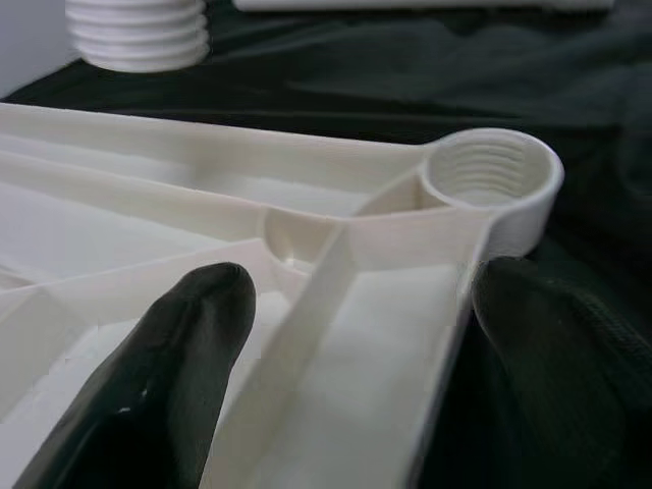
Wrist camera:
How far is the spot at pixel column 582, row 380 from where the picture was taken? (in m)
approx. 0.067 m

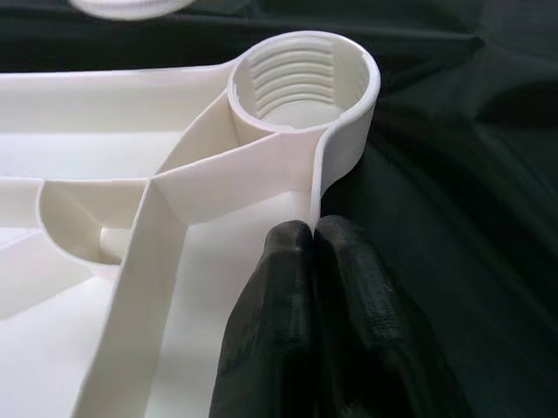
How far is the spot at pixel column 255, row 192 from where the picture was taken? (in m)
approx. 0.149 m

